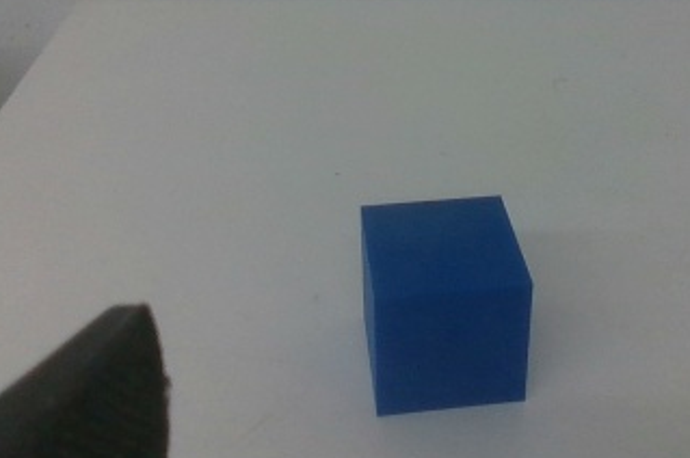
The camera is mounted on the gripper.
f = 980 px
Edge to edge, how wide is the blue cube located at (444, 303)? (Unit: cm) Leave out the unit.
5.3
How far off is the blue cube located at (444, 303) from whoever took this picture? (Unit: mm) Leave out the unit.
307
